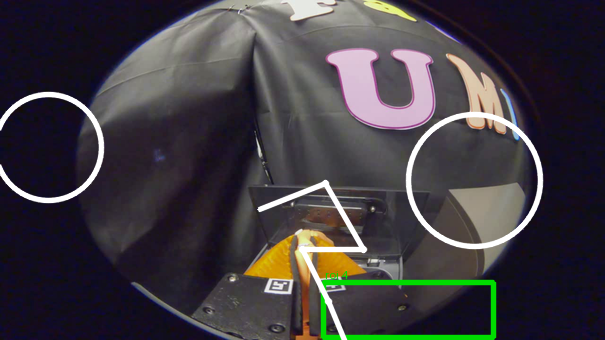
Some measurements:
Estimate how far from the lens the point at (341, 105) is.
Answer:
About 0.398 metres.
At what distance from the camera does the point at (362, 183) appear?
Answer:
The point at (362, 183) sits about 0.489 metres away.
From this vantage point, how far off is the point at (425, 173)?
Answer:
I'd say 0.381 metres.
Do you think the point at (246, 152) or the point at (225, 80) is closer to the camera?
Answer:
The closer one is the point at (225, 80).
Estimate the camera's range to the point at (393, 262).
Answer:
Depth: 0.273 metres.
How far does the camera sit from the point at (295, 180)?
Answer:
About 0.526 metres from the camera.
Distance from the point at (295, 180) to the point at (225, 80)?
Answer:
I'd say 0.415 metres.
